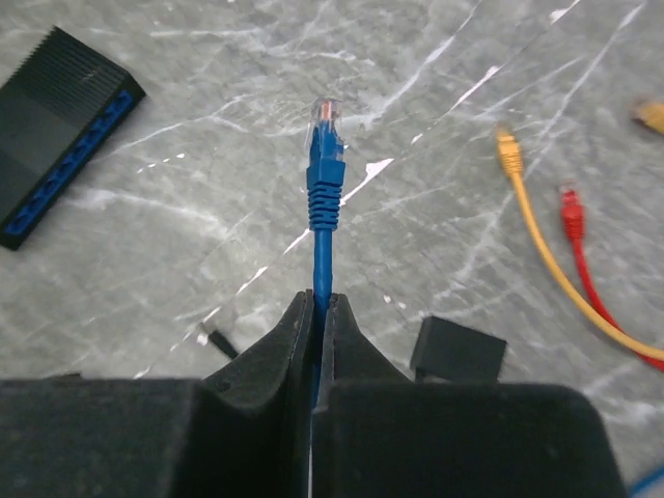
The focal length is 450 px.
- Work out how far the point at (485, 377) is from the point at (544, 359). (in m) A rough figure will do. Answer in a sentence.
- The distance from the point at (485, 377) to the point at (544, 359) is 0.05m.
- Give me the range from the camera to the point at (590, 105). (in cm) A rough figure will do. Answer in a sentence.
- The distance from the camera to the point at (590, 105) is 33cm.
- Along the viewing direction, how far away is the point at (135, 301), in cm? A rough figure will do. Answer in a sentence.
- In this image, the depth of the point at (135, 301) is roughly 30cm.
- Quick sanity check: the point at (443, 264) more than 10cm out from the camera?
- Yes.
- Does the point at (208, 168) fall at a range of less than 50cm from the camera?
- Yes.
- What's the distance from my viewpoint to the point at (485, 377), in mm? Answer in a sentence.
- From the lens, the point at (485, 377) is about 265mm away.
